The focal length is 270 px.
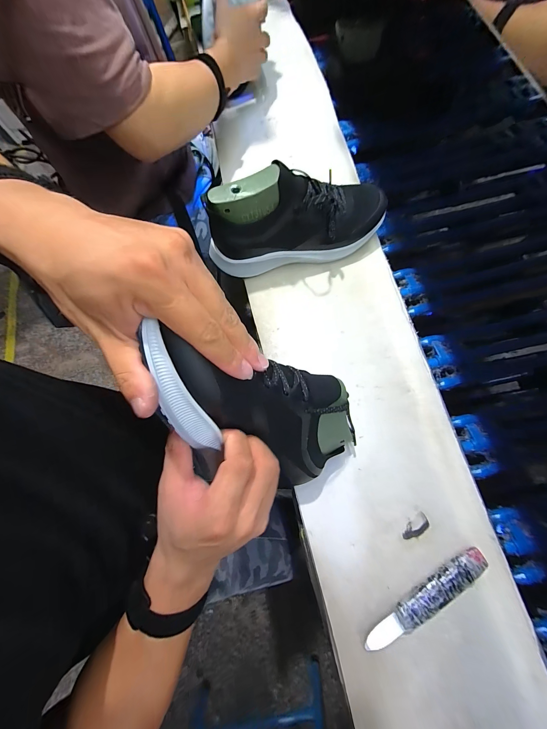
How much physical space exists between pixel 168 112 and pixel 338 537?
0.616 meters

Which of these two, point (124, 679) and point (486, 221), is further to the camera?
point (486, 221)

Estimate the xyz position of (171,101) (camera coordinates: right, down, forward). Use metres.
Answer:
(-0.143, -0.362, 0.388)

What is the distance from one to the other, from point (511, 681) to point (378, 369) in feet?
1.212

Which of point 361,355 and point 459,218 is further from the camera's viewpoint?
point 459,218

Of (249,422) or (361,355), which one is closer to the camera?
(249,422)

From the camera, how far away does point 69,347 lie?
1248 mm

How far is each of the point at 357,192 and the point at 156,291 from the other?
1.327 ft

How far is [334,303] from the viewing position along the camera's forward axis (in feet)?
1.425

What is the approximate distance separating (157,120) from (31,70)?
0.479ft

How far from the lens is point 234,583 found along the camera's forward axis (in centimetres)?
43.0

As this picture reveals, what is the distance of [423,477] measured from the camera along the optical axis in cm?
34.9

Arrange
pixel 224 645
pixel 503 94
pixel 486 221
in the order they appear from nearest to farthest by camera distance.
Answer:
pixel 486 221
pixel 503 94
pixel 224 645

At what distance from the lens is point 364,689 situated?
0.281 m

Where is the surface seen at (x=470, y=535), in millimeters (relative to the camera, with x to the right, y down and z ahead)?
(236, 207, 321)

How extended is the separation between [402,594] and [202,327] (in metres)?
0.377

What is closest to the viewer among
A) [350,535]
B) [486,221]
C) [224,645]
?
[350,535]

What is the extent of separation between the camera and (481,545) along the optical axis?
31.8 cm

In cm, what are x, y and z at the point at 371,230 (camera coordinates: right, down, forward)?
(15.3, -20.8, 43.8)

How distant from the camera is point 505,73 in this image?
619mm

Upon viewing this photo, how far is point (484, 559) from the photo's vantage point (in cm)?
30.9

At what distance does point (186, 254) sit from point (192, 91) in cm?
41.8

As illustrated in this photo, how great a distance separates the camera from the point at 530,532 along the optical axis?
37.7 centimetres
